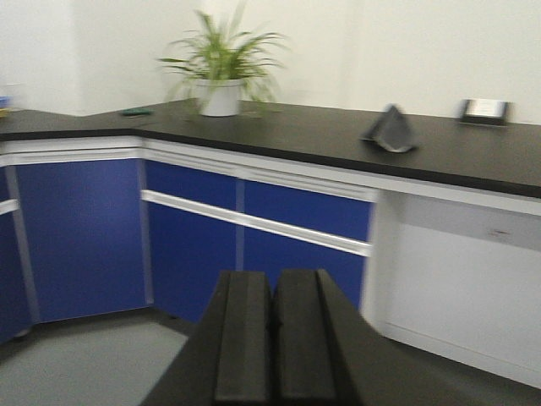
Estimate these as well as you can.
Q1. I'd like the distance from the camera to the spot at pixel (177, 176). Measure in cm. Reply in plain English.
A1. I'd say 133 centimeters.

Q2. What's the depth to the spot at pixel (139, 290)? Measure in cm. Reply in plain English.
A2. About 156 centimeters from the camera.

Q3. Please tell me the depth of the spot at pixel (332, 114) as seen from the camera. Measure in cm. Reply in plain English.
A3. The depth is 160 centimeters.

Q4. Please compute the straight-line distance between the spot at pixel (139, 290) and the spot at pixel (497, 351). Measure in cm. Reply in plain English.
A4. The distance is about 124 centimeters.

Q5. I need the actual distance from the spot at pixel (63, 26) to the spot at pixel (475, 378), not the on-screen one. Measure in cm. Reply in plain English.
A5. Somewhere around 178 centimeters.

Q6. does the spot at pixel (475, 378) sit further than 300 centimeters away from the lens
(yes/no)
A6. No

